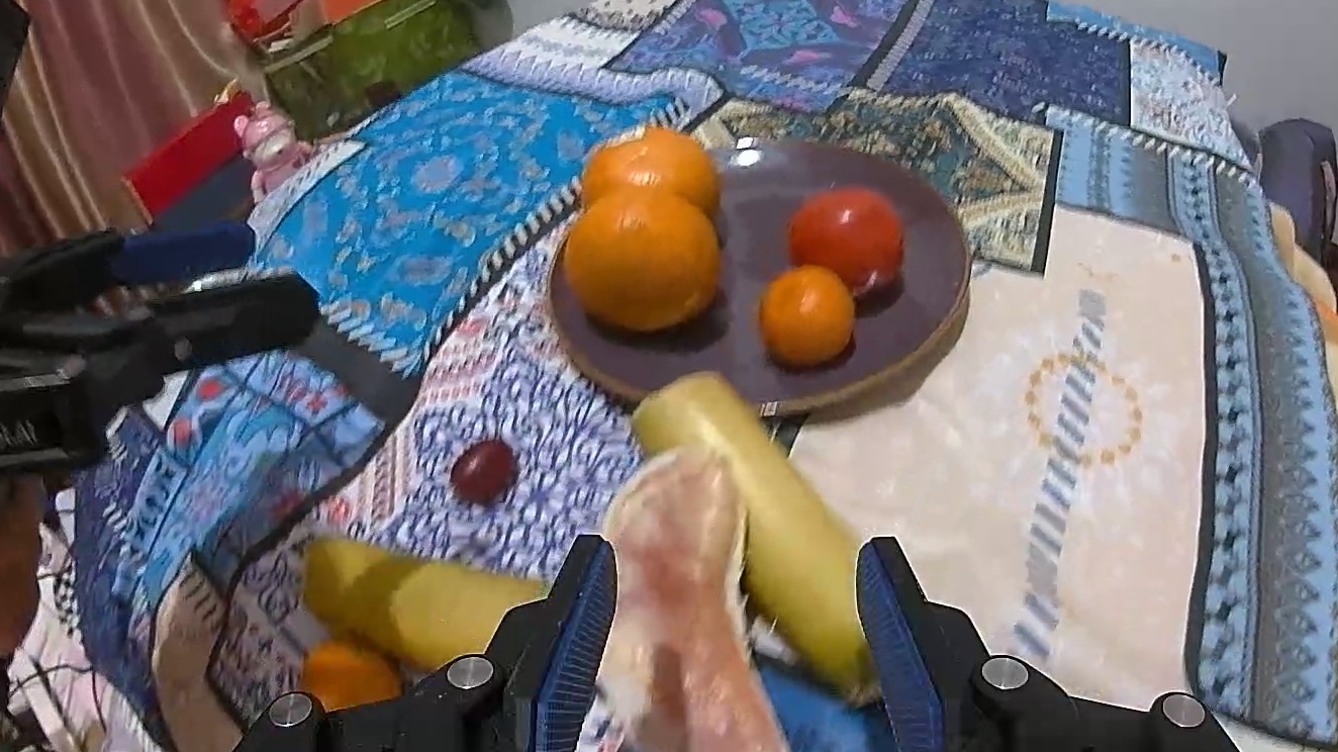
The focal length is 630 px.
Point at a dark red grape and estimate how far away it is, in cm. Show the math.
Pixel: (484, 468)
Edges: (473, 443), (495, 501)
Size in pixels = sqrt((495 - 473)**2 + (501 - 443)**2) = 62 px
Actual size ~ 2.3 cm
Distance from the camera = focal length * actual size / size in pixels = 630 * 2.3 / 62 = 23.4 cm
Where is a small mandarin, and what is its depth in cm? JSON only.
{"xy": [350, 673], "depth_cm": 15.5}
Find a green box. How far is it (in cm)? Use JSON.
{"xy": [366, 47], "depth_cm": 111.0}
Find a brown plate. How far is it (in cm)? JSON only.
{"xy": [911, 331], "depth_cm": 24.0}
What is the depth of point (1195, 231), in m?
0.302
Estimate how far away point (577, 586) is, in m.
0.099
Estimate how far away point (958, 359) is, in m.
0.247
